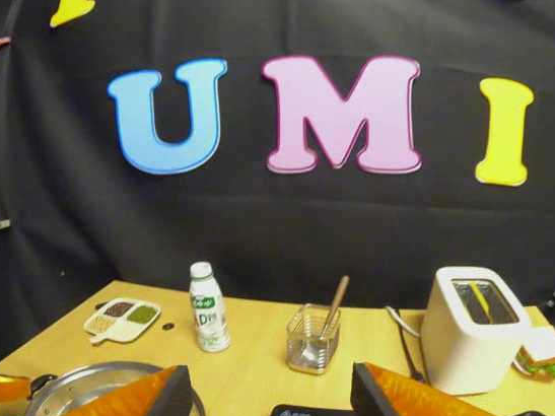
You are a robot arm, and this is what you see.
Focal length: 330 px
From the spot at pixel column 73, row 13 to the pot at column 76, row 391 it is 1065 mm.
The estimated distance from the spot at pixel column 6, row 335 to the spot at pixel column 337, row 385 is 1136 mm.
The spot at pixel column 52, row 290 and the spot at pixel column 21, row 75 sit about 778 mm from each other.
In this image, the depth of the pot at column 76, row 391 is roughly 371 mm.
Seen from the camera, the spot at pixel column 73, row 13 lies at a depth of 650 mm.
